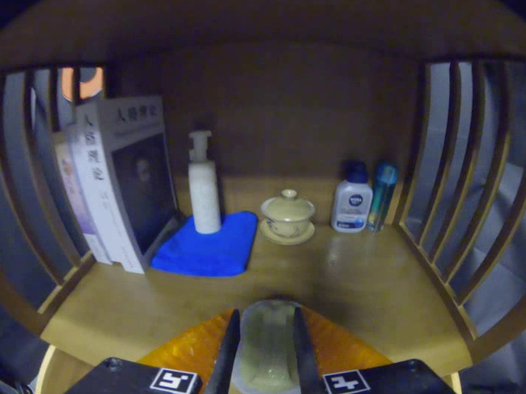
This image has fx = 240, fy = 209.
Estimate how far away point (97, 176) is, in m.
0.23
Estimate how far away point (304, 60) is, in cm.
29.1
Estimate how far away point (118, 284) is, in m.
0.28
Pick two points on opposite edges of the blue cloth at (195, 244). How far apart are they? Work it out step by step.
Real span ≈ 13.5 cm
Opposite edges: (162, 244), (252, 244)
Span in the image = 252 − 162 = 90 px
